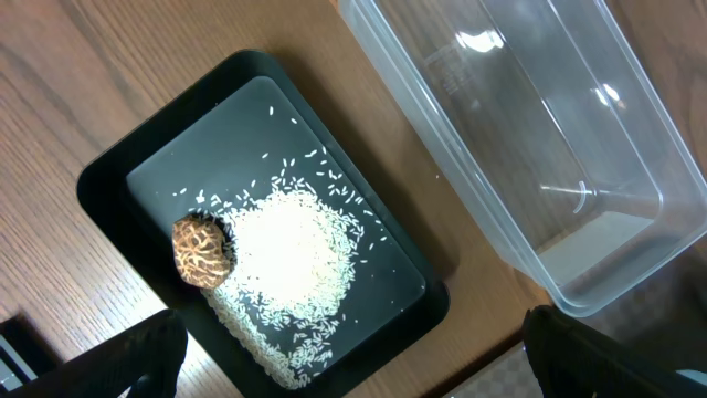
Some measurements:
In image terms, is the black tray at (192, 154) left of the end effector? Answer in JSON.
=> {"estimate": true}
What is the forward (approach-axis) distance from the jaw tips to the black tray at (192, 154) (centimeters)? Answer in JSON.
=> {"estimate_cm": 22.7}
